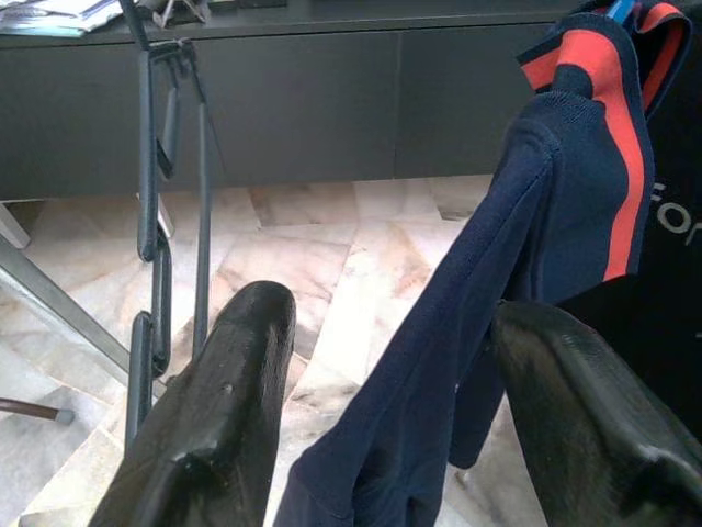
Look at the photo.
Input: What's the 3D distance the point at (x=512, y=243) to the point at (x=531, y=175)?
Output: distance from the point at (x=512, y=243) to the point at (x=531, y=175) is roughly 2.7cm
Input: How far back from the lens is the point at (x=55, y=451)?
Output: From the lens, the point at (x=55, y=451) is about 83.7cm away.
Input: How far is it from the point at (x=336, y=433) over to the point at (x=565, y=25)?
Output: The straight-line distance between the point at (x=336, y=433) and the point at (x=565, y=25) is 19.5cm.
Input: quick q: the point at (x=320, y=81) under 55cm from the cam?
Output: nope
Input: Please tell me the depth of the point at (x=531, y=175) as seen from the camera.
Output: Relative to the camera, the point at (x=531, y=175) sits at a depth of 17.2cm.
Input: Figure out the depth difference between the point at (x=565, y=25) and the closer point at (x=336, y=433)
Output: Subtracting the depth of the point at (x=336, y=433) from that of the point at (x=565, y=25) gives 3.5cm.
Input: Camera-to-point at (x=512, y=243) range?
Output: The point at (x=512, y=243) sits 17.8cm from the camera.
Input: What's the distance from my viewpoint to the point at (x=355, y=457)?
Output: The range from the camera to the point at (x=355, y=457) is 16.0cm.
